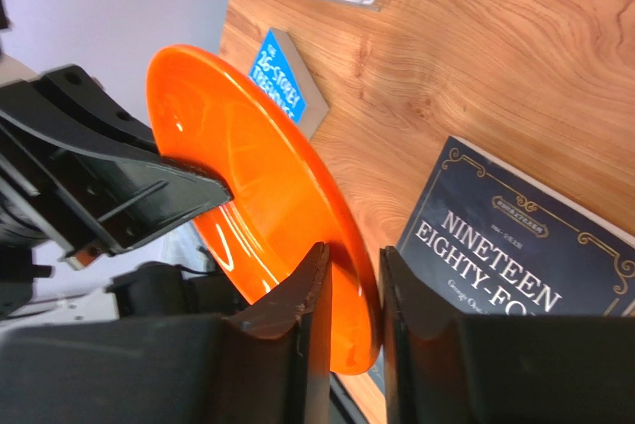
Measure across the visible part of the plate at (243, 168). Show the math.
Actual size ≈ 13.9 cm
Edge pixels: (166, 46), (368, 369)
Size in the image = √((368 − 166)² + (369 − 46)²) = 381 px
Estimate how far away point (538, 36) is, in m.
0.232
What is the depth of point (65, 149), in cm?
18.4
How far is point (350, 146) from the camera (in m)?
0.364
